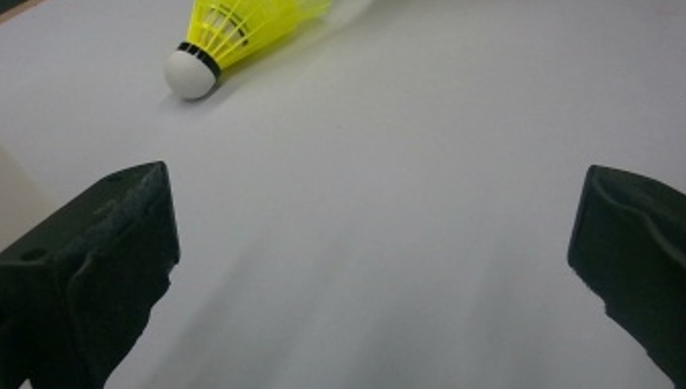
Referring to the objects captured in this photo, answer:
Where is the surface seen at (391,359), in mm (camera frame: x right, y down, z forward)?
(15, 50, 132)

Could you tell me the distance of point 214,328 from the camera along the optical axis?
0.148m

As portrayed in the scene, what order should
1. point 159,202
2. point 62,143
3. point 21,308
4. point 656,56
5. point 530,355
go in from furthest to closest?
point 62,143 > point 656,56 > point 530,355 > point 159,202 > point 21,308

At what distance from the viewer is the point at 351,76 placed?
24.5 centimetres

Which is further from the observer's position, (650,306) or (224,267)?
(224,267)

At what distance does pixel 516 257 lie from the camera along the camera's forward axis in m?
0.151

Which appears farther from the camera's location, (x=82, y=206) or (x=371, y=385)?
(x=371, y=385)

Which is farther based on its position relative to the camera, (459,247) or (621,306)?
(459,247)

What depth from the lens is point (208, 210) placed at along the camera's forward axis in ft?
0.617

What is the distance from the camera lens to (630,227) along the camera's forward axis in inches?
2.93

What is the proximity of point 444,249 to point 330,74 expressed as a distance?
5.27 inches

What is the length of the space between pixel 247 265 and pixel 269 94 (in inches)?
4.49

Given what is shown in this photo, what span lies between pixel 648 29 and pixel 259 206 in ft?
0.735

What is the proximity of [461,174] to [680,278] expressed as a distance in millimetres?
118

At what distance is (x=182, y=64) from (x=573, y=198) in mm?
197

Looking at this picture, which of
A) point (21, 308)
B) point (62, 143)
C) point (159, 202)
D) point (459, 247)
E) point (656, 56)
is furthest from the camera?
point (62, 143)

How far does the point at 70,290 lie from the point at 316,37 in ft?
0.814

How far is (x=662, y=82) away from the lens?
203mm

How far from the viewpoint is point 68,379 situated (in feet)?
0.221

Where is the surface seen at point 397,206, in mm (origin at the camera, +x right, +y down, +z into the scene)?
(22, 5, 175)

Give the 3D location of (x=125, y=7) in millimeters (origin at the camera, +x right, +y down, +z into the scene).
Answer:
(-183, -157, 371)

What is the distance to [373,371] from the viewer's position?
5.14 inches

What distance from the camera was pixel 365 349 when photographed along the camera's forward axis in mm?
136
